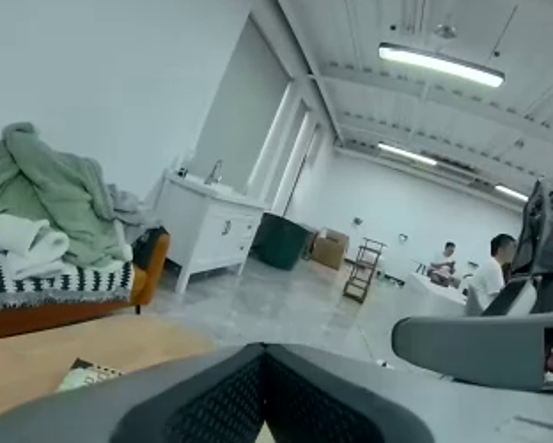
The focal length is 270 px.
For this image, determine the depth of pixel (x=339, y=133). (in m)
4.71

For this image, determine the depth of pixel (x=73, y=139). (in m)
1.18

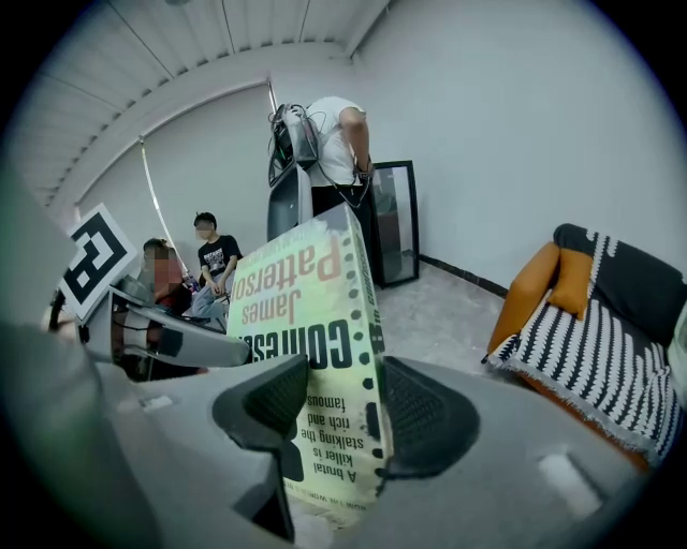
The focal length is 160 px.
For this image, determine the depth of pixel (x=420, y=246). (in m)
1.65

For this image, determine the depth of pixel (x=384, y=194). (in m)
1.11

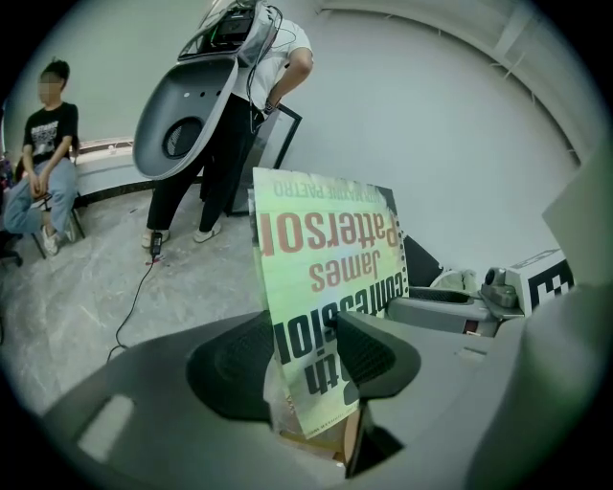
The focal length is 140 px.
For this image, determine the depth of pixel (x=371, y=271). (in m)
0.12

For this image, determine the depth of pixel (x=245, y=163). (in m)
0.99

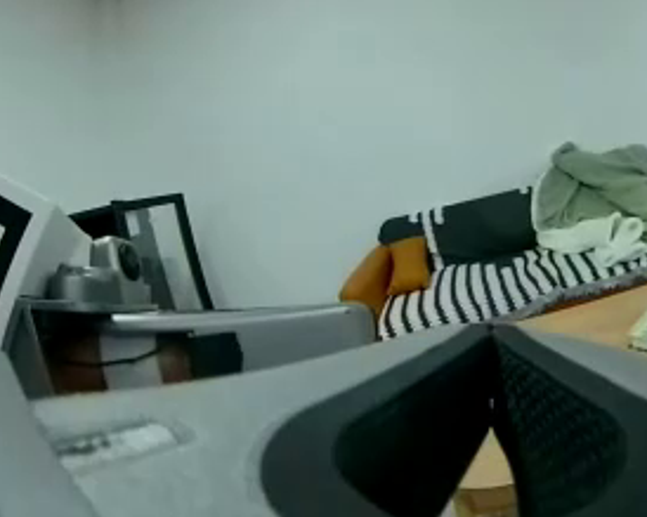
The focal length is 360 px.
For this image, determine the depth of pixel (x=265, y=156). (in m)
2.02

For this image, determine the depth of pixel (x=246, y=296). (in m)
2.32

